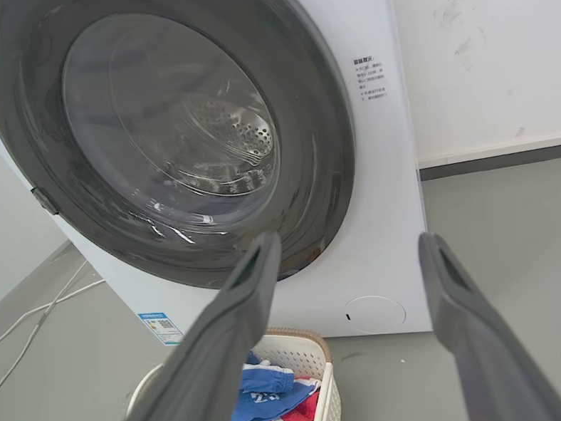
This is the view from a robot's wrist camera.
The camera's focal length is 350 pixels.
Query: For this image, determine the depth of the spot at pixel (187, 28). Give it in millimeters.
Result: Roughly 410 mm.
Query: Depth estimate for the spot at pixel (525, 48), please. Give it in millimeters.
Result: Roughly 797 mm.
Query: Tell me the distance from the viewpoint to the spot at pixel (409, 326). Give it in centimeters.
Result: Roughly 60.9 cm.
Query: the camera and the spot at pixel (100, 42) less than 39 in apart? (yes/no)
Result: Yes.
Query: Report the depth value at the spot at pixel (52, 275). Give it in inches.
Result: Roughly 55.1 in.
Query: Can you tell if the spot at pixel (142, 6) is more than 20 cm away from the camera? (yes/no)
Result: Yes.
